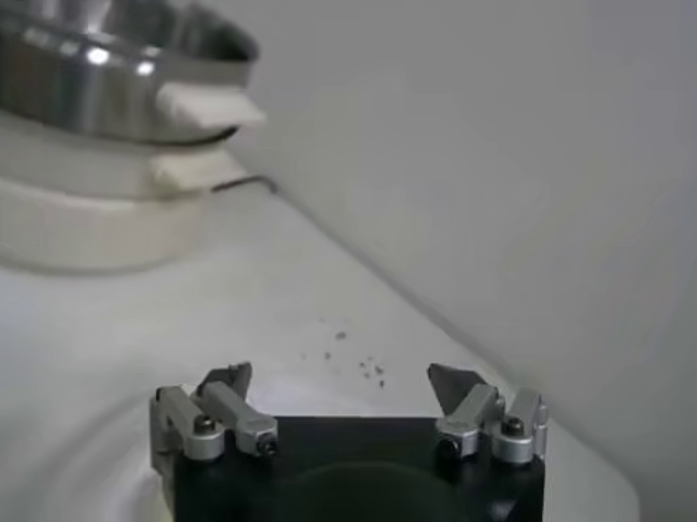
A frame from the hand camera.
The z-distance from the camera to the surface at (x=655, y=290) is 50.0 centimeters.
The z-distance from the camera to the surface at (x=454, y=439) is 15.0 centimeters.
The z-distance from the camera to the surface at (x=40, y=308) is 35.6 centimeters.
